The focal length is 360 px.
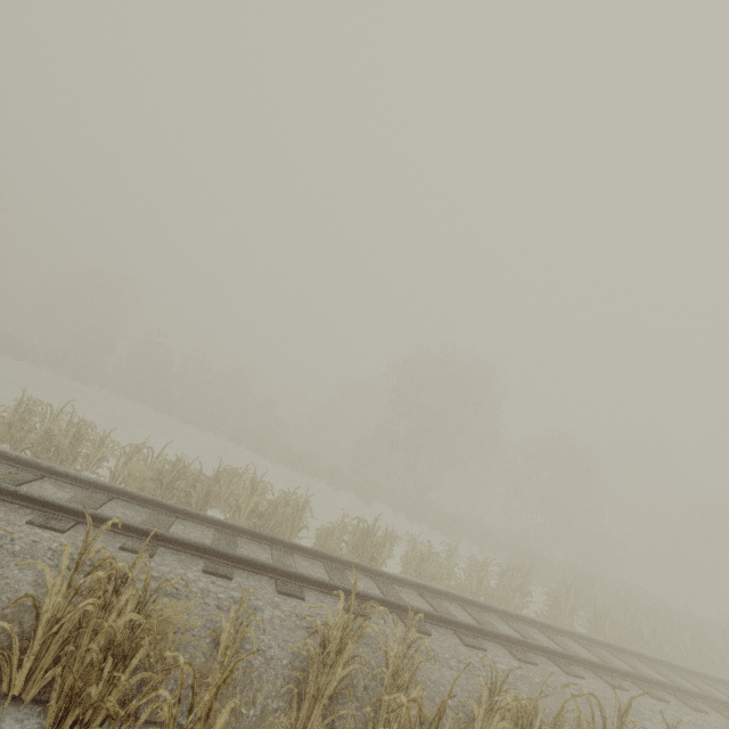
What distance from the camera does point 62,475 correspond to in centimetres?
681

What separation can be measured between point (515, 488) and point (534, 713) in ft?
110

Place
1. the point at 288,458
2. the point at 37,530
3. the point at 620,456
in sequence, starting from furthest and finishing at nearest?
the point at 620,456 > the point at 288,458 > the point at 37,530

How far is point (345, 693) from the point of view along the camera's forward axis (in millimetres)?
4609

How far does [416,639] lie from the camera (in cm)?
482

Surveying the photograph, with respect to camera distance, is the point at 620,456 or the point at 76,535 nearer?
the point at 76,535

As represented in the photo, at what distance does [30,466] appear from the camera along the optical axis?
668cm

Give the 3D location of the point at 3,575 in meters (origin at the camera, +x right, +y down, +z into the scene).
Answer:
(-4.06, 2.38, 4.11)

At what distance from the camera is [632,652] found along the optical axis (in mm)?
10148

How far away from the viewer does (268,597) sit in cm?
564

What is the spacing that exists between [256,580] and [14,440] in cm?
767

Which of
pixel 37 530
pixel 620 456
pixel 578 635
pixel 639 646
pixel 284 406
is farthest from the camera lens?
pixel 284 406

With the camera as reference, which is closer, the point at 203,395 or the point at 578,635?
the point at 578,635

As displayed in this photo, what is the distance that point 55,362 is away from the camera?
30609 millimetres

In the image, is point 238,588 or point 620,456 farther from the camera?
point 620,456

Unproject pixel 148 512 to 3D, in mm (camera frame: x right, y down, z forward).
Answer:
(-4199, 2869, 7090)

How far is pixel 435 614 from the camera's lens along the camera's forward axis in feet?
23.0

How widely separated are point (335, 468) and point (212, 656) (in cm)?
2345

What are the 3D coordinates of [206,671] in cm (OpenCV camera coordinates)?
(-178, 346, 411)

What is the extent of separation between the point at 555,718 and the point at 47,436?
11.9 meters
